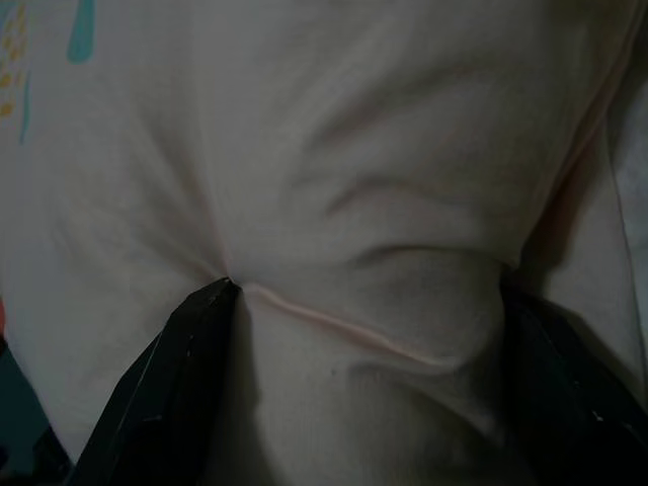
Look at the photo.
Please report the distance between the lens and pixel (402, 318).
Options: 0.109 metres | 0.074 metres
Answer: 0.074 metres
Please report the distance between the lens and pixel (171, 132).
Options: 0.012 metres | 0.025 metres | 0.106 metres | 0.051 metres
Answer: 0.106 metres
Please report the distance between the lens and pixel (201, 83).
Options: 0.094 metres | 0.044 metres
Answer: 0.094 metres
Please report the distance between the lens and pixel (400, 25).
Options: 0.035 metres | 0.065 metres
Answer: 0.065 metres
Please report the distance between the lens and pixel (637, 240).
Options: 0.080 metres | 0.035 metres | 0.053 metres | 0.023 metres
Answer: 0.080 metres
Please report the distance between the lens and pixel (201, 229).
Options: 0.063 metres | 0.106 metres
Answer: 0.106 metres
How far away does pixel (295, 242) sit from the point where this was shot?
Options: 0.056 metres | 0.080 metres
Answer: 0.080 metres
What's the length of the vector from pixel (295, 242) to pixel (400, 25)?
Options: 0.042 metres | 0.023 metres
Answer: 0.042 metres
